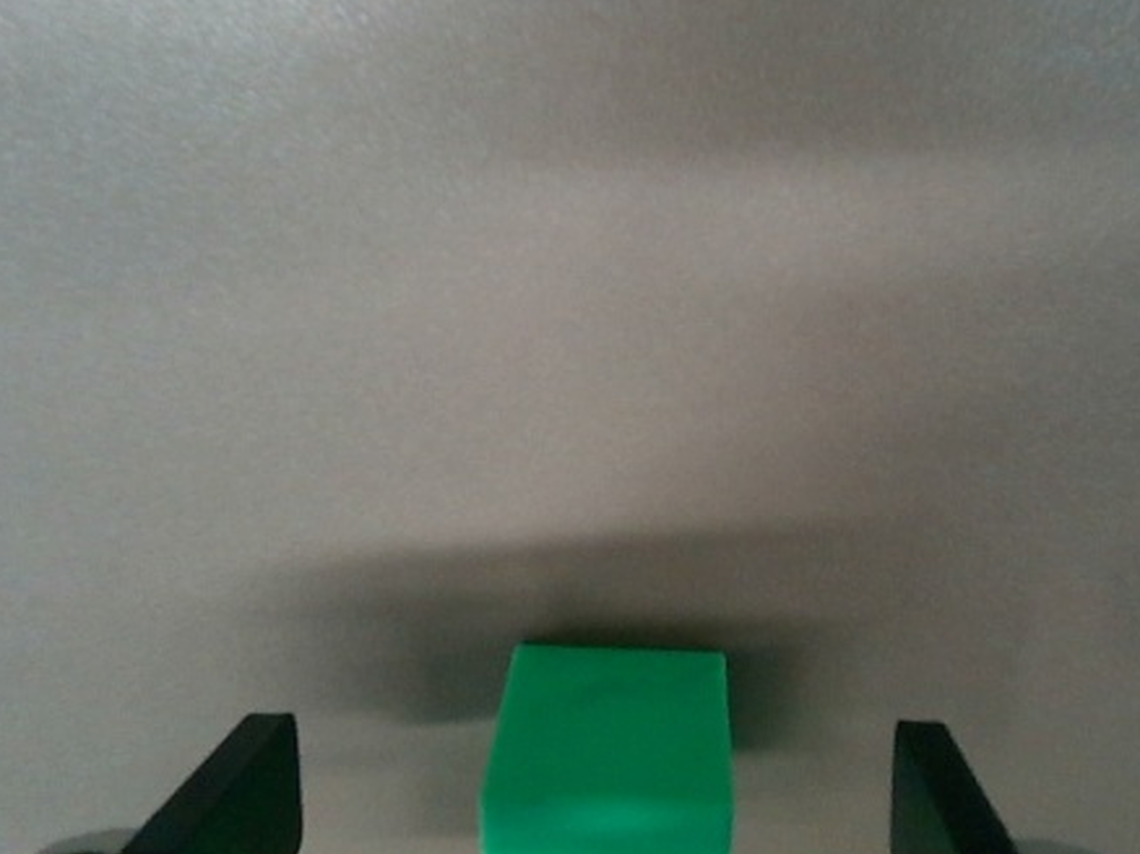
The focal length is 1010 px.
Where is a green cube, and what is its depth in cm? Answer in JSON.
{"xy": [610, 850], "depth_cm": 13.4}
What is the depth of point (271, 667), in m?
0.165
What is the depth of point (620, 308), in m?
0.143
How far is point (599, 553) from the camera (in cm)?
15.6
